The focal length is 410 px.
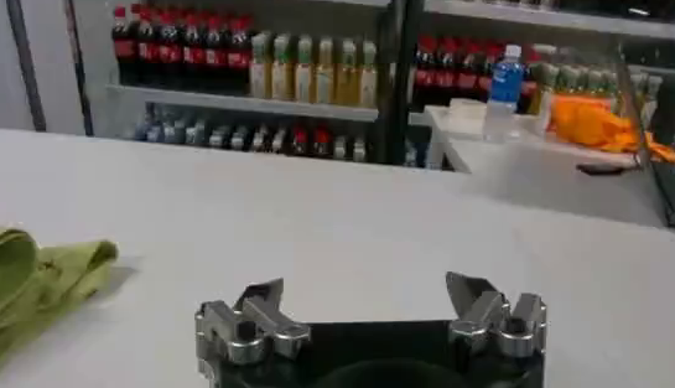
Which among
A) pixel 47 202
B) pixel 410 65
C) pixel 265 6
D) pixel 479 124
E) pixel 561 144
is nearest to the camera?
pixel 47 202

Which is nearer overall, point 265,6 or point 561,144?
point 561,144

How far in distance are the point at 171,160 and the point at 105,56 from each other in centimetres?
161.6

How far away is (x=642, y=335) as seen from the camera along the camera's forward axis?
345 mm

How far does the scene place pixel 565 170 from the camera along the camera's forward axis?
770mm

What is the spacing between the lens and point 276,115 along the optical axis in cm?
161.1

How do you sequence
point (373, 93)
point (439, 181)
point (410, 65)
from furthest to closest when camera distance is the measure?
1. point (373, 93)
2. point (410, 65)
3. point (439, 181)

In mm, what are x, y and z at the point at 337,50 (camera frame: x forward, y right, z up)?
(1364, 1, 474)

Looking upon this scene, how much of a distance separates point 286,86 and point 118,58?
1.818ft

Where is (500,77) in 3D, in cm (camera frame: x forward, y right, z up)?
(86.6, 35.2, 25.0)

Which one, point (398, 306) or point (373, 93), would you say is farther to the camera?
point (373, 93)

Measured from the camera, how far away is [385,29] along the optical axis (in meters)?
1.359

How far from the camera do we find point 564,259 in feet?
1.498

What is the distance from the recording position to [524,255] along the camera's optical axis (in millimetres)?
459

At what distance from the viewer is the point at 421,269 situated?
0.416m

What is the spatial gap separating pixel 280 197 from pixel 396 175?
0.207 meters

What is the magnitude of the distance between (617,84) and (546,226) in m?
1.168

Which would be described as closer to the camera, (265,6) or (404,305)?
(404,305)

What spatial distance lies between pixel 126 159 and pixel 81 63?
0.860 meters

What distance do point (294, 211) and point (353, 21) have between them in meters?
1.308

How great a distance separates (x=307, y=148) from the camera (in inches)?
56.96

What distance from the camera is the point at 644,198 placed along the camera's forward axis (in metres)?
0.662

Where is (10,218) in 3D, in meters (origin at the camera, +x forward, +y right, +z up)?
(0.448, -0.346, -0.026)
